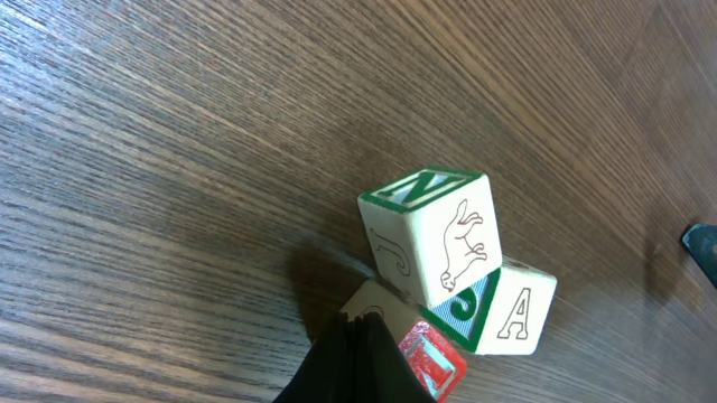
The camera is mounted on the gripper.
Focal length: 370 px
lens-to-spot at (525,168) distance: 151 mm
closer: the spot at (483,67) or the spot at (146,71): the spot at (146,71)
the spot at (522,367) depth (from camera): 175 mm
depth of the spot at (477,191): 100 mm
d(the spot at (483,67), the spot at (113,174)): 121 mm
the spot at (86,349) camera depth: 91 mm
